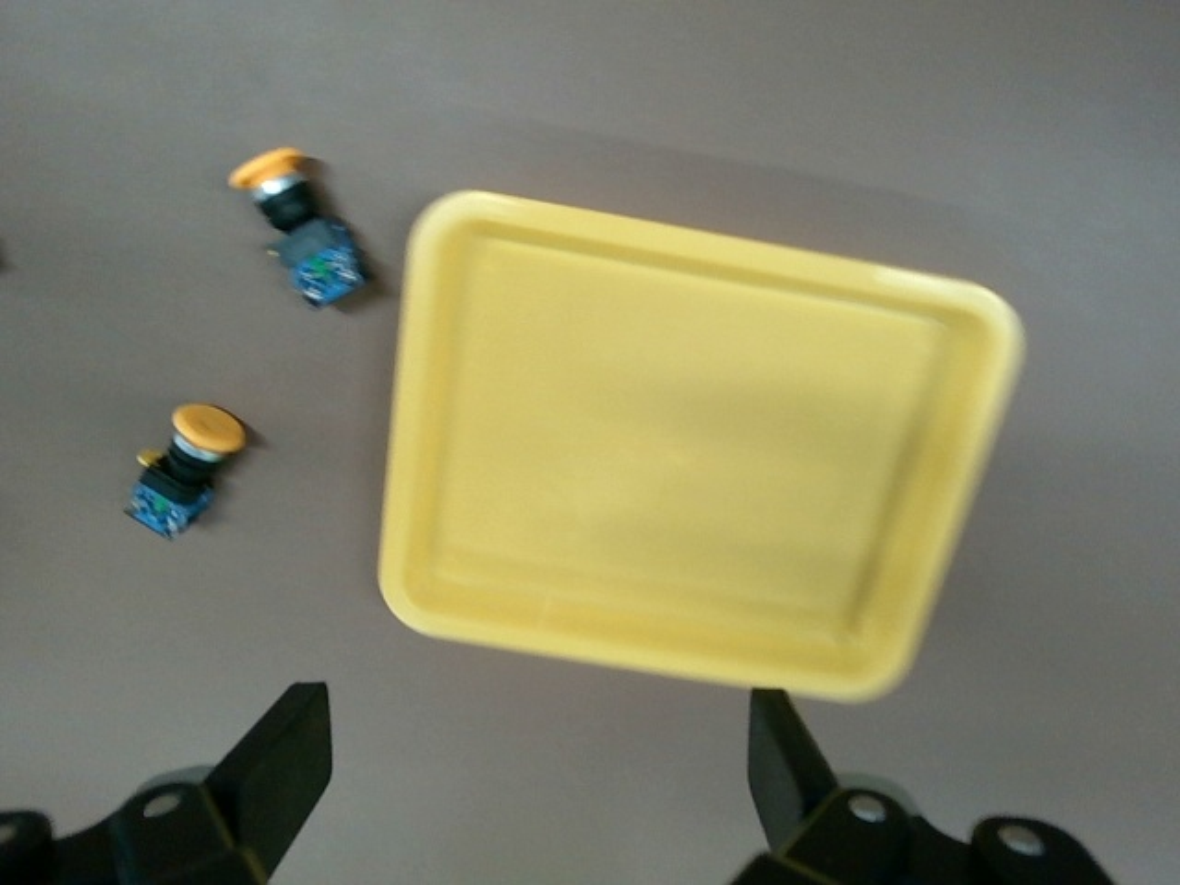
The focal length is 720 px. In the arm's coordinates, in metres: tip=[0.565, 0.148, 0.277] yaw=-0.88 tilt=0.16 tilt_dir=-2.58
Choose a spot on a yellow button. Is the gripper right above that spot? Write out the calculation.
Yellow button: at (207, 424)
Where the gripper would land: (580, 421)
Gap right in the image ~ -0.213 m
Gap up in the image ~ 0.006 m
Image right, in the arm's axes = (cos(yaw), sin(yaw)) = (cos(-0.88), sin(-0.88)) = (0.637, -0.771)
Image up, in the arm's axes = (-sin(yaw), cos(yaw)) = (0.771, 0.637)
Move = gap right * image right + gap up * image up = -0.213 * (0.637, -0.771) + 0.006 * (0.771, 0.637) = (-0.131, 0.168) m
Target = tip + move = (0.565, 0.148) + (-0.131, 0.168) = (0.434, 0.316) m
Length of the move = sqrt((-0.131)**2 + 0.168**2) = 0.213 m
Lined up (within 0.02 m)? 0.213 >= 0.02, so no
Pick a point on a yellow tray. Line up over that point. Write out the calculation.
Yellow tray: at (690, 452)
Where the gripper would land: (580, 421)
Gap right in the image ~ 0.067 m
Gap up in the image ~ -0.020 m
Image right, in the arm's axes = (cos(yaw), sin(yaw)) = (cos(-0.88), sin(-0.88)) = (0.637, -0.771)
Image up, in the arm's axes = (-sin(yaw), cos(yaw)) = (0.771, 0.637)
Move = gap right * image right + gap up * image up = 0.067 * (0.637, -0.771) + (-0.020) * (0.771, 0.637) = (0.027, -0.064) m
Target = tip + move = (0.565, 0.148) + (0.027, -0.064) = (0.592, 0.084) m
Length of the move = sqrt(0.027**2 + (-0.064)**2) = 0.069 m
Already lined up (within 0.02 m)? 0.069 >= 0.02, so no
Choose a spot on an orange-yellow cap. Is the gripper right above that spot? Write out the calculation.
Orange-yellow cap: at (281, 161)
Where the gripper would land: (580, 421)
Gap right in the image ~ -0.148 m
Gap up in the image ~ 0.146 m
Image right, in the arm's axes = (cos(yaw), sin(yaw)) = (cos(-0.88), sin(-0.88)) = (0.637, -0.771)
Image up, in the arm's axes = (-sin(yaw), cos(yaw)) = (0.771, 0.637)
Move = gap right * image right + gap up * image up = -0.148 * (0.637, -0.771) + 0.146 * (0.771, 0.637) = (0.018, 0.207) m
Target = tip + move = (0.565, 0.148) + (0.018, 0.207) = (0.583, 0.355) m
Length of the move = sqrt(0.018**2 + 0.207**2) = 0.208 m
Lined up (within 0.02 m)? 0.208 >= 0.02, so no
